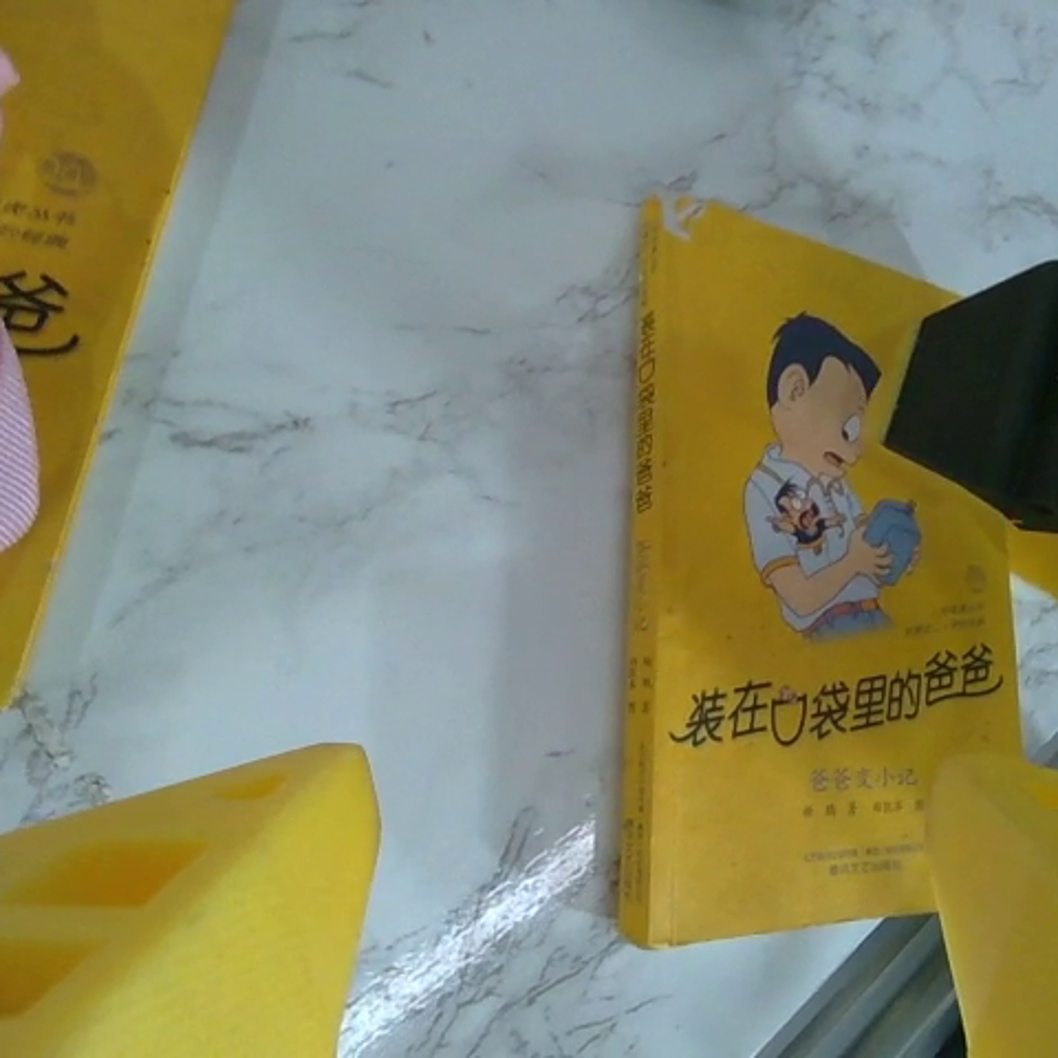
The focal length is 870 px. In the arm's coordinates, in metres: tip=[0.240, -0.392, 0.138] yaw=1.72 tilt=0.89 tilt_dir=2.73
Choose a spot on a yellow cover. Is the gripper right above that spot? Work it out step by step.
Yellow cover: pixel (787, 748)
Spot straight below the gripper: (361, 740)
Gap right in the image ≈ 0.115 m
Gap up in the image ≈ -0.002 m
Image right, in the arm's axes = (cos(yaw), sin(yaw)) = (cos(1.72), sin(1.72)) = (-0.149, 0.989)
Image up, in the arm's axes = (-sin(yaw), cos(yaw)) = (-0.989, -0.149)
Move = gap right × image right + gap up × image up = 0.115 × (-0.149, 0.989) + (-0.002) × (-0.989, -0.149) = (-0.015, 0.114) m
Target = tip + move = (0.240, -0.392) + (-0.015, 0.114) = (0.225, -0.278) m
Length of the move = √((-0.015)² + 0.114²) = 0.115 m
Lined up (within 0.02 m)? 0.115 ≥ 0.02, so no
